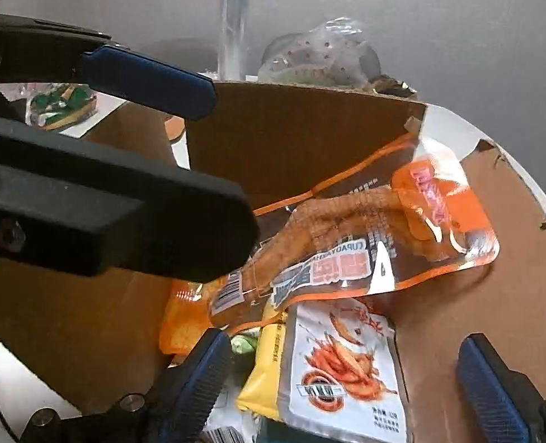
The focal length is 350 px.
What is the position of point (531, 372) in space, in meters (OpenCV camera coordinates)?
(0.086, 0.051, 0.084)

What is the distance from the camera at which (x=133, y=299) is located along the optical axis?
159 mm

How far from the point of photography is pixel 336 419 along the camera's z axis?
0.380 ft

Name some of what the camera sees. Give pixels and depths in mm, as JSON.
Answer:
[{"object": "worktop", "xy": [460, 132], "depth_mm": 604}, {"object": "silver fish-snack pouch", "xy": [347, 373], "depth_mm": 137}, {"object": "sausage pack", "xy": [370, 244], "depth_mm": 152}, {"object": "box", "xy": [520, 288], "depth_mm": 105}, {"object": "plastic bag", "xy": [319, 53], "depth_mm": 518}, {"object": "yellow pack", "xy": [266, 367], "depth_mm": 132}]

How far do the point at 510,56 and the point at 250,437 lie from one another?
4.256 feet

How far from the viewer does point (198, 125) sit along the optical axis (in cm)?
18.8

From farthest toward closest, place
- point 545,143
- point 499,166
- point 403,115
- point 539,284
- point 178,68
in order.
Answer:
1. point 545,143
2. point 403,115
3. point 499,166
4. point 178,68
5. point 539,284

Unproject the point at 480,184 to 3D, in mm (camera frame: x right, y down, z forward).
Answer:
(102, -20, 149)

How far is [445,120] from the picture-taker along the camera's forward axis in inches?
25.61

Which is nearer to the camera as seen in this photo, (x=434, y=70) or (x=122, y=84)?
(x=122, y=84)

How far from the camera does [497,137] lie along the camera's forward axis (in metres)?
1.080

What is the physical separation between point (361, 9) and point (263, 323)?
1.151 meters

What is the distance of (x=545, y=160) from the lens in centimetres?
104.8

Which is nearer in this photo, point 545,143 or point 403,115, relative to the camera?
point 403,115

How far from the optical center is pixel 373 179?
0.560 ft

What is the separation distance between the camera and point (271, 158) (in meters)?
0.195

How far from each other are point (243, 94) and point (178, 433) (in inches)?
6.13

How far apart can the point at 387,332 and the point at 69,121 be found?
2.295 ft
